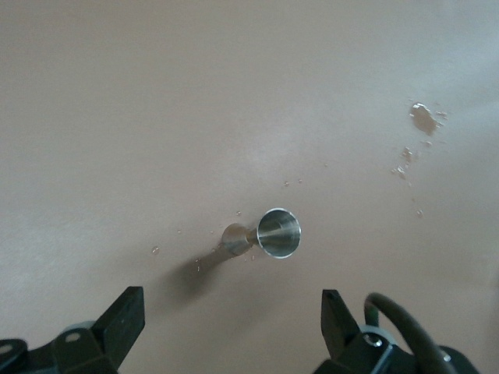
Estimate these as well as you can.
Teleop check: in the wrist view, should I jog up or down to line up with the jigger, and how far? up: 0.7 cm
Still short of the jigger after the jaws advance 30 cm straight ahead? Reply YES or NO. NO
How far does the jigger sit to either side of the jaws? right: 3.4 cm
